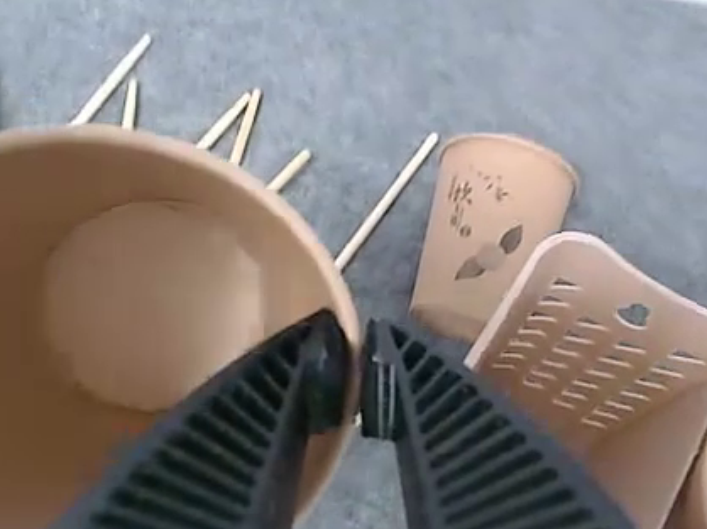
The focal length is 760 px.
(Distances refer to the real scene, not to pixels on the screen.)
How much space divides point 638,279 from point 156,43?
0.33 m

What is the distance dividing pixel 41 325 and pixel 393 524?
0.21 metres

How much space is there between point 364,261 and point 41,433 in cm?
24.0

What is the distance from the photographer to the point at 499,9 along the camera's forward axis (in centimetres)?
47.4

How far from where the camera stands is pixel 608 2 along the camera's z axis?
48.2 cm

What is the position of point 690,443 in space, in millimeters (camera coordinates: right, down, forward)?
(104, 55, 232)

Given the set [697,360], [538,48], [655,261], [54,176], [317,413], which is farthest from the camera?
[538,48]

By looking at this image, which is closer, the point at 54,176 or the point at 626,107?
the point at 54,176

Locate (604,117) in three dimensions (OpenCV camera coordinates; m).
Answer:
(0.151, -0.088, 0.444)

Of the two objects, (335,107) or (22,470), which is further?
(335,107)

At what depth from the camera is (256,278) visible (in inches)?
7.57

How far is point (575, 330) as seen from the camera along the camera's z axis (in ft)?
0.89

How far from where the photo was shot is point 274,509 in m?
0.10

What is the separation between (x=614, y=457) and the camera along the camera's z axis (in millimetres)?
298

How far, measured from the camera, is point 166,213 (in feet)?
0.61

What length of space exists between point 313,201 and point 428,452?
12.53 inches

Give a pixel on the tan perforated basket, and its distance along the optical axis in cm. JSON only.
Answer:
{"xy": [601, 352], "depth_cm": 27.5}

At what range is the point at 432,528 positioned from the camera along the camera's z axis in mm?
88
